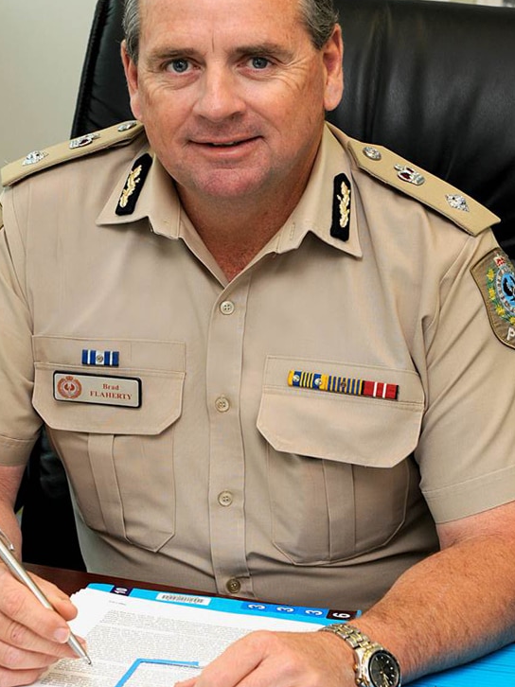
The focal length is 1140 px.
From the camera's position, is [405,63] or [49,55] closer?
[405,63]

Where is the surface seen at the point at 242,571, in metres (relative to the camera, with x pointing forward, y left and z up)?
(1.47, 0.02, -0.29)

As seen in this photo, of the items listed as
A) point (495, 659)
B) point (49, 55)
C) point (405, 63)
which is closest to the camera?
point (495, 659)

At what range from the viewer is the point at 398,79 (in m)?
1.64

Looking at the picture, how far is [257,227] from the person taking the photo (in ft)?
4.77

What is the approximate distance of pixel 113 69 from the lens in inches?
67.3

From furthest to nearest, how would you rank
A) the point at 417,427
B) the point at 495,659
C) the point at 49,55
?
the point at 49,55 > the point at 417,427 > the point at 495,659

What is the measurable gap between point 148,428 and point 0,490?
0.69ft

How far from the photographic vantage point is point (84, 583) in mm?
1240

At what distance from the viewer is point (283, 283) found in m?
1.44

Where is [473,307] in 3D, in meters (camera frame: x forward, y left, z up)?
(1.38, -0.26, 0.04)

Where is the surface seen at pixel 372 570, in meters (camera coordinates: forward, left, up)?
(1.48, -0.15, -0.29)

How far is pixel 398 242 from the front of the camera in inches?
56.5

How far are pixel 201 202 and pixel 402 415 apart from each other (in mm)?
362

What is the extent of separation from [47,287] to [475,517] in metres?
0.62

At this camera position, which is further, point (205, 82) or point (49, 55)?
point (49, 55)

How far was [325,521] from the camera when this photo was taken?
1.44m

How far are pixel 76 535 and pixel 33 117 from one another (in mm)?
1288

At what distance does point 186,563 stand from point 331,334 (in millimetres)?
352

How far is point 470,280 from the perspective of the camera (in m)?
1.40

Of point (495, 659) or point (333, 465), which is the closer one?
point (495, 659)

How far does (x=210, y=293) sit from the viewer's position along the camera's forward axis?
1.46 m

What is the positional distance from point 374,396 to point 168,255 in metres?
0.32
